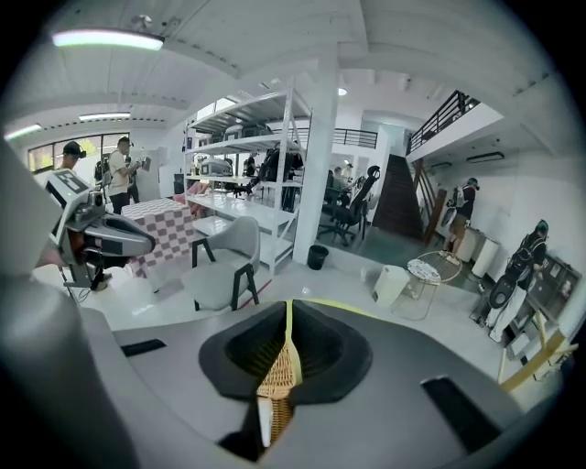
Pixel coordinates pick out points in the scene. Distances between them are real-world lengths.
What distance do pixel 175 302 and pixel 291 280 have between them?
1.241m

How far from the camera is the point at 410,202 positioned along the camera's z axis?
3230mm

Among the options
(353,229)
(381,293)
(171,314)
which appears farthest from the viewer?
(353,229)

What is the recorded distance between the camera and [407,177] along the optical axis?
12.770 feet

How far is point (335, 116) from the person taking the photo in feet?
4.283

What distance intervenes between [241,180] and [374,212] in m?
2.919

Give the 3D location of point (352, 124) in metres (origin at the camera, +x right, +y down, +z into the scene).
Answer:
(2.975, -5.133, 5.252)

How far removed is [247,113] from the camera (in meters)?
1.334

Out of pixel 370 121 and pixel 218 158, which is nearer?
pixel 218 158

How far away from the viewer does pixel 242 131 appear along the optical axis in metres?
1.382

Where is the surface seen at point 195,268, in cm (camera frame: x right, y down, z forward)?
(-69.3, 26.7, 88.5)

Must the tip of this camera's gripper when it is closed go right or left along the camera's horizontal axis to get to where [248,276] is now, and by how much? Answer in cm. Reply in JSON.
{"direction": "left", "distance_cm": 23.5}

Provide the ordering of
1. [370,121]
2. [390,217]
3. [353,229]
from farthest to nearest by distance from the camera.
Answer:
[370,121], [390,217], [353,229]

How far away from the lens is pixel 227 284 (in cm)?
82.1

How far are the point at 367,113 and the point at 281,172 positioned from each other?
7.689m

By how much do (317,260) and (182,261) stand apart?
5.742ft

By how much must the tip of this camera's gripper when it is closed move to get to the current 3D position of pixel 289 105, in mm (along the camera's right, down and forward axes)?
(4, -1119, 821)

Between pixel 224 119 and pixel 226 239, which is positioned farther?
pixel 224 119

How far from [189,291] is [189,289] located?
15 mm

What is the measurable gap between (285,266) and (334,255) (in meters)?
0.680

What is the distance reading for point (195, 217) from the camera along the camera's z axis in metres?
2.733

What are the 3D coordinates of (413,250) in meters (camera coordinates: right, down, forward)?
(2.193, 0.323, 1.980)

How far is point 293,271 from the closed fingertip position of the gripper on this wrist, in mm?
1668

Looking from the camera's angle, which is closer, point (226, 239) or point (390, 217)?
point (226, 239)

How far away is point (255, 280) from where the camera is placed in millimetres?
1481

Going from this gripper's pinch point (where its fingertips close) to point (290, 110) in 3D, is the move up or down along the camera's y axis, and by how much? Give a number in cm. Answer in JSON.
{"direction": "up", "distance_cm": 108.9}

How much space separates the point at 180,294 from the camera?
3.601 feet
